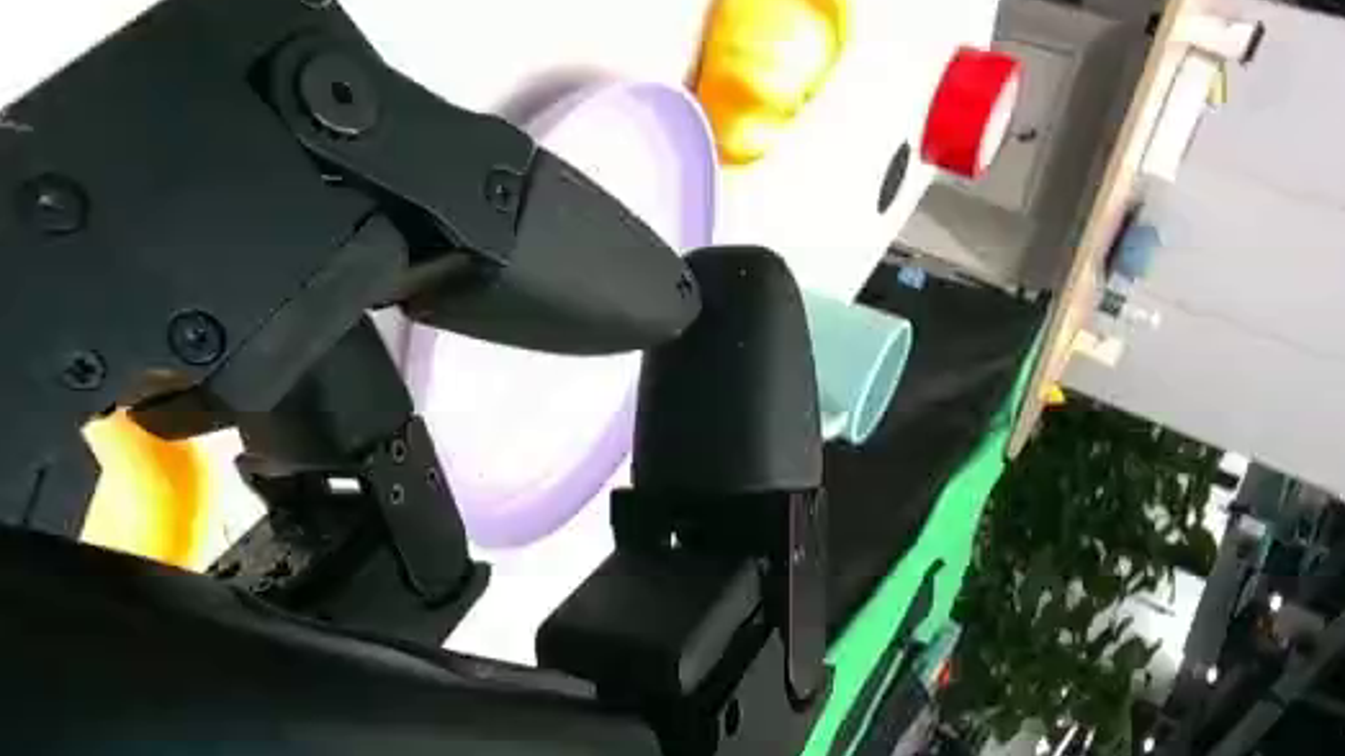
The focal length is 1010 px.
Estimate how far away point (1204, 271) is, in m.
2.237
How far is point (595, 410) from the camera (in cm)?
47.8
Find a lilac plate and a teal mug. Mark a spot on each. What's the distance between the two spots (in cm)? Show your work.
Lilac plate: at (533, 430), depth ~ 44.2 cm
Teal mug: at (860, 369), depth ~ 57.1 cm
Difference across the image ~ 17.1 cm
Depth difference = 57.1 - 44.2 = 12.9 cm
Straight-line distance = sqrt(difference across the image**2 + depth difference**2) = sqrt(17.1**2 + 12.9**2) = 21.4 cm
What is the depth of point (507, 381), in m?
0.407
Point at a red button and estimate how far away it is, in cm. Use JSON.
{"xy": [970, 114], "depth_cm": 76.8}
